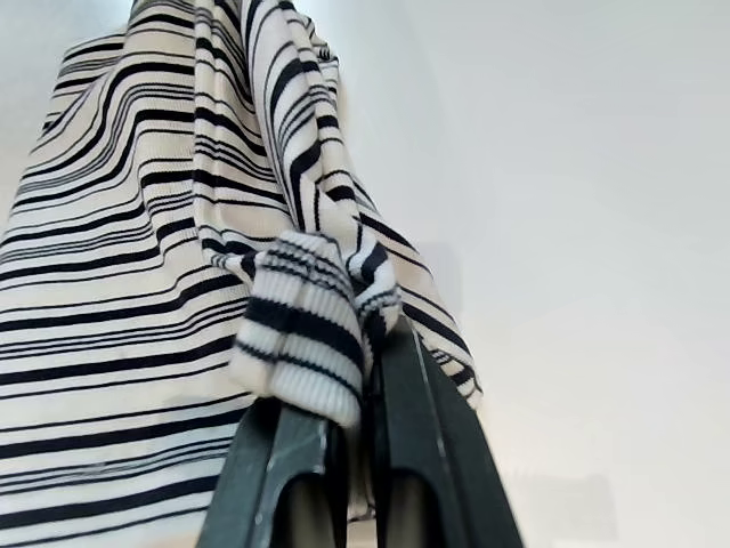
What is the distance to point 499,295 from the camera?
0.440ft

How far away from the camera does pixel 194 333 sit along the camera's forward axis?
13.1cm

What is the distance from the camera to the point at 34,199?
0.172m

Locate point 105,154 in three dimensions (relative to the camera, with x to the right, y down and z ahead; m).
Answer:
(-0.129, -0.070, 0.172)

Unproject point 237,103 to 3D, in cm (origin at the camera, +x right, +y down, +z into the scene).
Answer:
(-5.5, -8.4, 15.3)

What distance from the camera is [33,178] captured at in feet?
0.582

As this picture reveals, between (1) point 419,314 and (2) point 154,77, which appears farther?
(2) point 154,77

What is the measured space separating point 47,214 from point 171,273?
0.278 ft

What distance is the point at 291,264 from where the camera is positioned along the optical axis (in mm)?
65

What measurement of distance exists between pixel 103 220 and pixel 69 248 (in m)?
0.019

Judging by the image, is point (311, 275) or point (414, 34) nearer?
point (311, 275)

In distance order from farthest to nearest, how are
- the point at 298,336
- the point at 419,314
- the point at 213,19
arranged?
the point at 213,19, the point at 419,314, the point at 298,336

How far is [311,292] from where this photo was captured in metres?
0.065

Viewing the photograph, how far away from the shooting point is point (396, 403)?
0.196 feet

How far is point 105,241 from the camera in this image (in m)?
0.157

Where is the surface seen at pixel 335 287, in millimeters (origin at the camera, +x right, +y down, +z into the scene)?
(-6, -1, 69)

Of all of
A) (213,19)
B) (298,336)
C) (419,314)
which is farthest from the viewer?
(213,19)

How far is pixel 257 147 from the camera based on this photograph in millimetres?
151

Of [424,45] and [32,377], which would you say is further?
[424,45]

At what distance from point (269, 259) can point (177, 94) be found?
0.508 ft

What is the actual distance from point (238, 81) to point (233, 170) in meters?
0.047

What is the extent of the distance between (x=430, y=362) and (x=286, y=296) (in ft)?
0.099

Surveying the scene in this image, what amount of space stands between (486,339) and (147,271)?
5.52 inches
